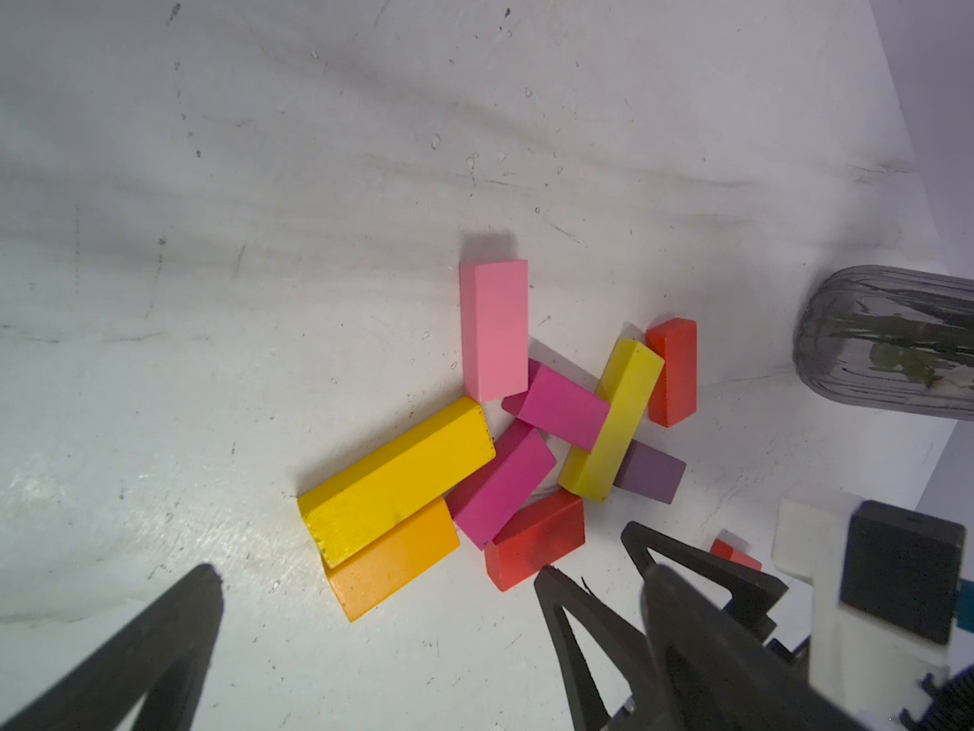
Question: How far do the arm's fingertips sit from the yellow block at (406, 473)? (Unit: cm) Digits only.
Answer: 9.2

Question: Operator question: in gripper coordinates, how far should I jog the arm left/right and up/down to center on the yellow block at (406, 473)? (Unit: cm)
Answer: left by 1.4; down by 4.2

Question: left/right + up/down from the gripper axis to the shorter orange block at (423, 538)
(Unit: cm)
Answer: left by 0.6; down by 7.4

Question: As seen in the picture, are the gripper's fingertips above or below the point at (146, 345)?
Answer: Below.

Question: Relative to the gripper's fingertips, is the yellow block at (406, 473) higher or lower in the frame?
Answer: Higher.

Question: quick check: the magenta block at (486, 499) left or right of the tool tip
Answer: right

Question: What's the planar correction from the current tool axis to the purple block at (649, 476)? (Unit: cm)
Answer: right by 13.3; down by 9.8

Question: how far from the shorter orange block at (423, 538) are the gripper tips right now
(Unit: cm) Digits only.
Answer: 10.6

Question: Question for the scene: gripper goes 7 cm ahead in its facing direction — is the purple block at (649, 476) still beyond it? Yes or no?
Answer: Yes.

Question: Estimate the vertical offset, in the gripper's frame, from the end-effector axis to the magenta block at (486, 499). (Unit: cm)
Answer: down by 6.8

